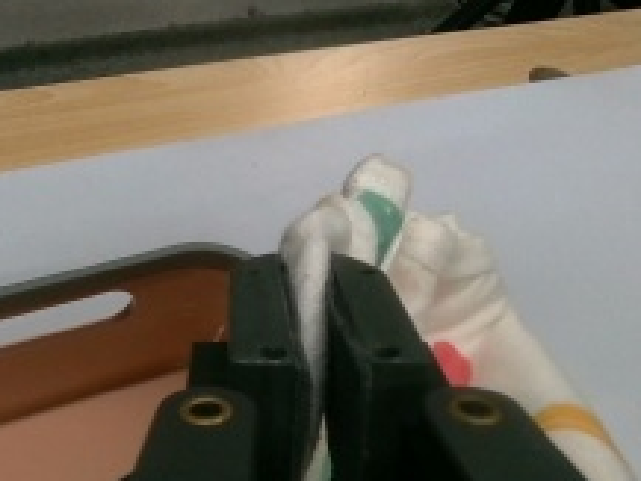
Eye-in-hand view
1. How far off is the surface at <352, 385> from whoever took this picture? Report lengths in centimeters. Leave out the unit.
8.0
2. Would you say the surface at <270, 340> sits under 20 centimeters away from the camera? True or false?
True
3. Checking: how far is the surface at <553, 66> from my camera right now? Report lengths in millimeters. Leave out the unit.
613
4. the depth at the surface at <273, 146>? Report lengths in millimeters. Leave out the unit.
428
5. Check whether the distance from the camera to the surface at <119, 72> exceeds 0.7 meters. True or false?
True
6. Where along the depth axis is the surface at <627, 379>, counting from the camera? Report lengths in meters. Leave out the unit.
0.382
